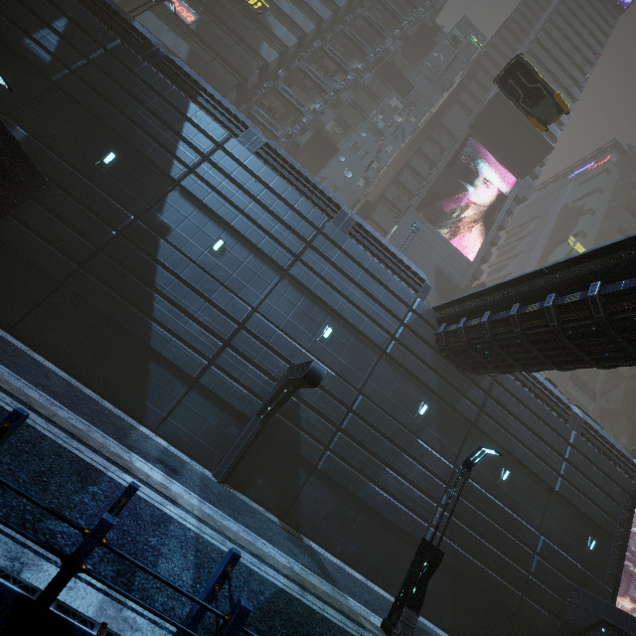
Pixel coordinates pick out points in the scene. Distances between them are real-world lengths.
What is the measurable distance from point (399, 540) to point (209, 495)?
9.25 meters

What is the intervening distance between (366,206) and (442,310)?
21024 millimetres

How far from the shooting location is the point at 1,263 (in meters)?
11.2

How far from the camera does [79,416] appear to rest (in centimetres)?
812

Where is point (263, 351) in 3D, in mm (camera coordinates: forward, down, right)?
(13359, 1399, -2275)

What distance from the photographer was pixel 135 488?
2.98 metres

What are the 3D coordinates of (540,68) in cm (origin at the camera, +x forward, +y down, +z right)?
(3969, -3119, 2772)

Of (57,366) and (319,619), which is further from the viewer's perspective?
(57,366)

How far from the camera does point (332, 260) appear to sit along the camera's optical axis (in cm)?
1527

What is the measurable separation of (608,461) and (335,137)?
3408 centimetres

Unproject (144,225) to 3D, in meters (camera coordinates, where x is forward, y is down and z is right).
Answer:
(13.27, -3.88, -7.23)

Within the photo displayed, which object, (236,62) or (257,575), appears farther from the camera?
(236,62)

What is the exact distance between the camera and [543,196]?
245 feet

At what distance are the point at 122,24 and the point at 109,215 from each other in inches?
391

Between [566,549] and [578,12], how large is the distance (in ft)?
221

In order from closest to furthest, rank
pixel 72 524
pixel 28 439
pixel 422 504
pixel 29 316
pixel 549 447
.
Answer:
1. pixel 72 524
2. pixel 28 439
3. pixel 29 316
4. pixel 422 504
5. pixel 549 447

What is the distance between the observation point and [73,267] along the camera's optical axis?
11781 millimetres

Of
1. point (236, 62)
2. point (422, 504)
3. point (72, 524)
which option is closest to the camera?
point (72, 524)

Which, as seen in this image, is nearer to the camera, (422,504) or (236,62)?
(422,504)

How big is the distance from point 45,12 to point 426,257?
2944 cm

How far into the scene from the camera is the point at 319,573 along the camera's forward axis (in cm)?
941

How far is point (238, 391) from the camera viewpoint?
1272 centimetres

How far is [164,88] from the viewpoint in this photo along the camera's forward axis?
1431cm
